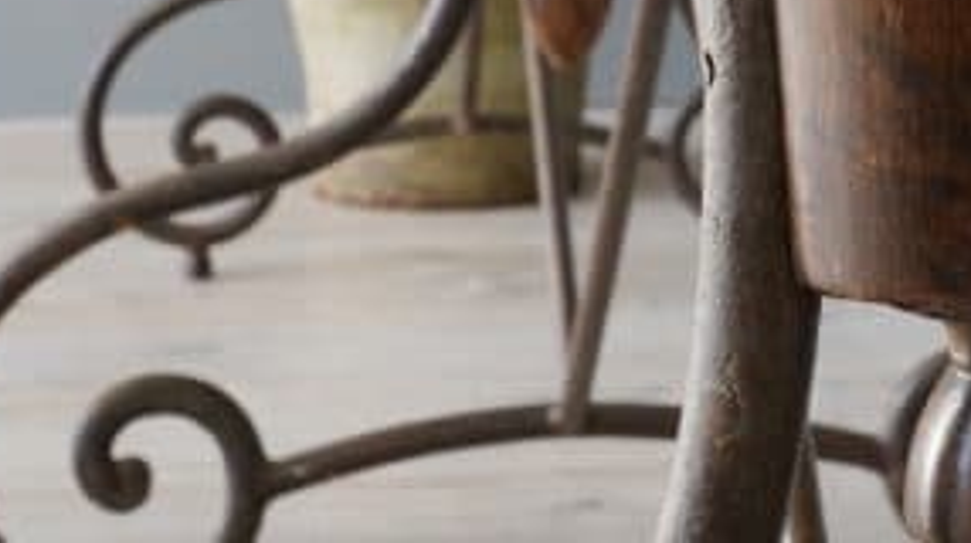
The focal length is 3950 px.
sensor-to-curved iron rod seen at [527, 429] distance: 2.07 metres
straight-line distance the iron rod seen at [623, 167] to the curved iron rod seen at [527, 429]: 0.38 metres
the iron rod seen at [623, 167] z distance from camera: 1.73 metres
